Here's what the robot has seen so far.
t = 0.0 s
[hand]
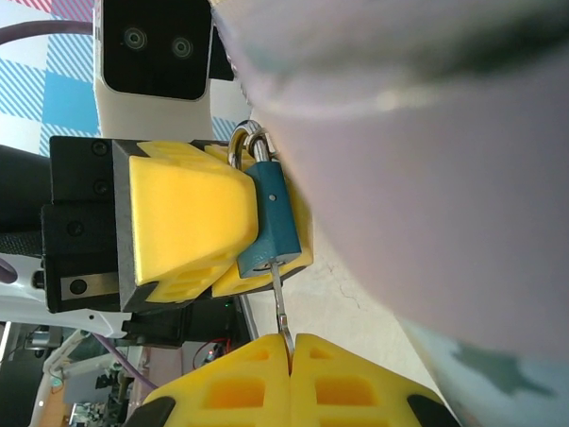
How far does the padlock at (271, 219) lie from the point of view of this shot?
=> 8.8cm
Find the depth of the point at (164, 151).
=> 10.9cm
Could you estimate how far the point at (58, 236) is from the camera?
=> 13.6cm
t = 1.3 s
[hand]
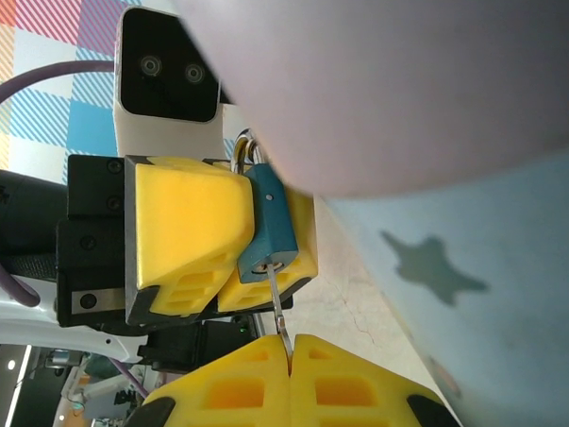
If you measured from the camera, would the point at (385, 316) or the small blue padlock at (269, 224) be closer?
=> the small blue padlock at (269, 224)
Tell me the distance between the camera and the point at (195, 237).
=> 9.1cm
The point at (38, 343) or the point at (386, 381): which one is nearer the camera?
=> the point at (386, 381)
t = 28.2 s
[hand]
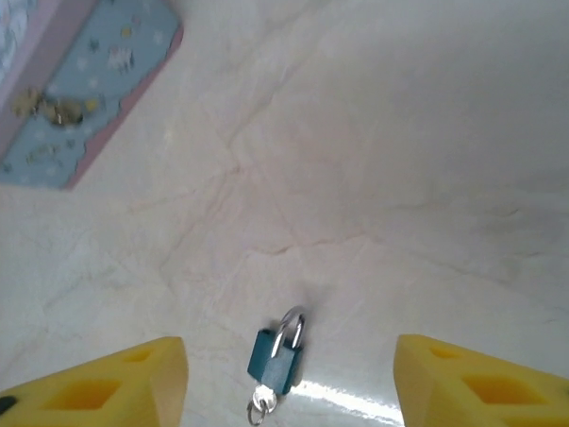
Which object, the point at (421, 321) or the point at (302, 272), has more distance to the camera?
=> the point at (302, 272)
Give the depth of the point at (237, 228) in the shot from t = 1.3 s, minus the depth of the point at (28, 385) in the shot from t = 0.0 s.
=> -88.6cm
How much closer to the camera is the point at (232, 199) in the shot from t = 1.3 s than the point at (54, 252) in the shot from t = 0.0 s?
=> 4.6cm
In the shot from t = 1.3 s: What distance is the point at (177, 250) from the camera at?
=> 9.2cm
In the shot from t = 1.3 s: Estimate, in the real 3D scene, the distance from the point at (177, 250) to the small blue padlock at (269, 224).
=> 2.4cm
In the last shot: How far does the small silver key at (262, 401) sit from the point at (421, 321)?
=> 9.8cm
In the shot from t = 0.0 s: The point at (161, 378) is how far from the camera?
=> 77.3cm
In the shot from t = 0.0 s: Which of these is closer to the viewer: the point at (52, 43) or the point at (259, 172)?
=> the point at (259, 172)
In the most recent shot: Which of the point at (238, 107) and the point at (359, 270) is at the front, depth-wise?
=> the point at (359, 270)
